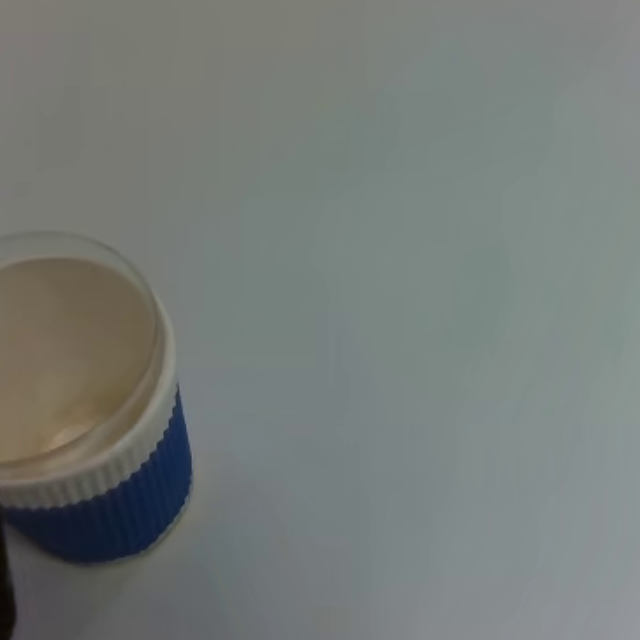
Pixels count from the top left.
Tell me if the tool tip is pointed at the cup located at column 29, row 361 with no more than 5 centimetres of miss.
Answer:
No
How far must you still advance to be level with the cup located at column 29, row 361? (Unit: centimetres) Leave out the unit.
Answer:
17.1
